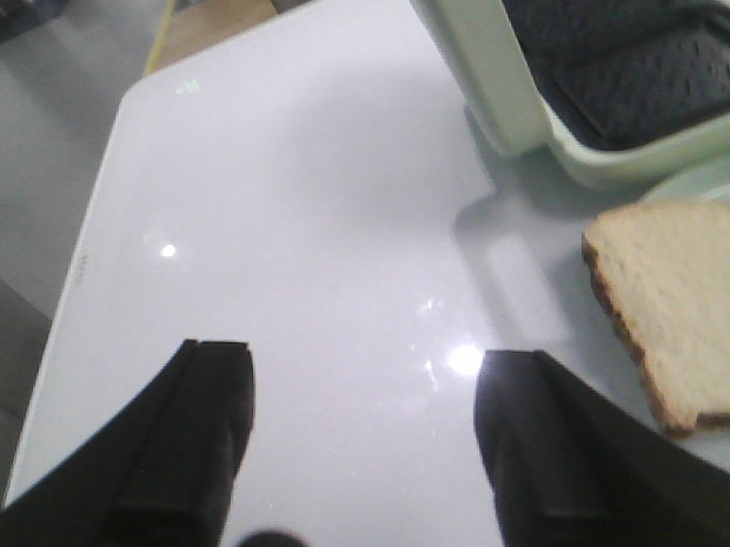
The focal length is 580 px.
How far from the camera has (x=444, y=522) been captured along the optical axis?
0.304 m

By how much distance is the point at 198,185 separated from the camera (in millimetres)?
598

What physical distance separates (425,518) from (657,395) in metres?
0.132

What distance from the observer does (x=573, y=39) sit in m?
0.418

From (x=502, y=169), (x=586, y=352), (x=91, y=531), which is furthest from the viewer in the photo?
(x=502, y=169)

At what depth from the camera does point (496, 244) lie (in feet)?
1.318

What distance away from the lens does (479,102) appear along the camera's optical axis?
0.295 metres

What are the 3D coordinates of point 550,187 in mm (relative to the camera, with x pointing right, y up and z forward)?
(134, 62, 415)

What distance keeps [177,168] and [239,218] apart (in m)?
0.148

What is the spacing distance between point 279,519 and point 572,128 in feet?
0.967

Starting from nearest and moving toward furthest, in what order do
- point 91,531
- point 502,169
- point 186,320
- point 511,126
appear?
point 91,531, point 511,126, point 502,169, point 186,320

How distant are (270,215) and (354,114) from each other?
0.457 ft

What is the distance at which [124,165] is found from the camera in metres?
0.685

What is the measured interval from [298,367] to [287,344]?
2.4 cm

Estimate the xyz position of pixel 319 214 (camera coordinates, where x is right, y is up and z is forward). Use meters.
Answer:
(-0.039, 0.051, 0.494)

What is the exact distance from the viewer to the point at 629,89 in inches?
14.49

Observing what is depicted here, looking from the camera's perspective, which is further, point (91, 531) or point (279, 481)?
point (279, 481)

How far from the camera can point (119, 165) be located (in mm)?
690

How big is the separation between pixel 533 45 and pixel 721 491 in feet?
1.374

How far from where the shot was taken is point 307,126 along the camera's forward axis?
1.929 ft

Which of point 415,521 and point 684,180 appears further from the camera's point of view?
point 684,180

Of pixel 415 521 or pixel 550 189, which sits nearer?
pixel 415 521

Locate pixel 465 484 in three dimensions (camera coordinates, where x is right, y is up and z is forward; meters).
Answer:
(0.053, -0.111, 0.312)
